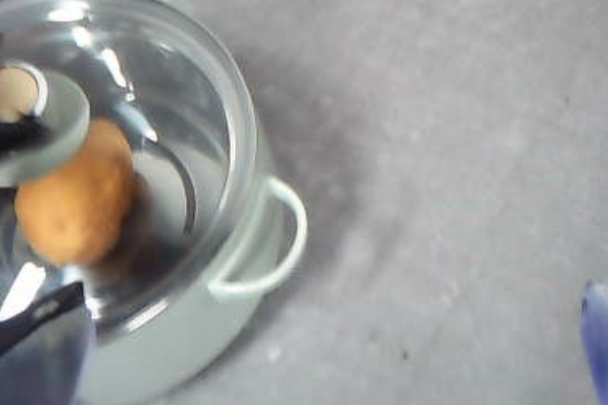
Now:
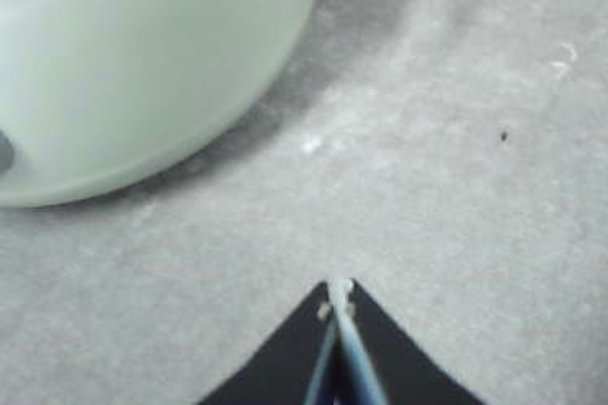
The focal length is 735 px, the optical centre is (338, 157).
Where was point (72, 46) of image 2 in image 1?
[130, 358]
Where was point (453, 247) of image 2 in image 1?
out of view
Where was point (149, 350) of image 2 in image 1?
out of view
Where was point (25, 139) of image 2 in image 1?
[91, 396]
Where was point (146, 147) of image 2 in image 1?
[165, 382]
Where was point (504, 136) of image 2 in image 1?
[405, 355]
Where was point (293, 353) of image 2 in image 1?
on the gripper
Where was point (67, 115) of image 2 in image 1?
[120, 383]
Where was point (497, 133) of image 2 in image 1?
[401, 352]
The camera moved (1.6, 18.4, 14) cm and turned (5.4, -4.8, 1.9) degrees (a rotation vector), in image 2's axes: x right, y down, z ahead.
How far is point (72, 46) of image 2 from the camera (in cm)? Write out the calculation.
Match in image 1: (130, 358)
Lens distortion: small
Corrected for the turn = (130, 358) rotated by (-5.4, 4.8, -1.9) degrees = (198, 436)
Disparity in y = 436 − 46 = 390 px
Pixels from centre = 436 − 157 = 279 px
Depth = (focal length × move down − pixels from centre × move ahead) / disparity = (735 × 18.4 − 279 × 14) / 390 = (13524 − 3906) / 390 = 9618 / 390 = 24.7 cm
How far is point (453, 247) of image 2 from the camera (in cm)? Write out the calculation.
Match in image 1: out of view, so can't triangulate
Depth ≈ 30.1 cm
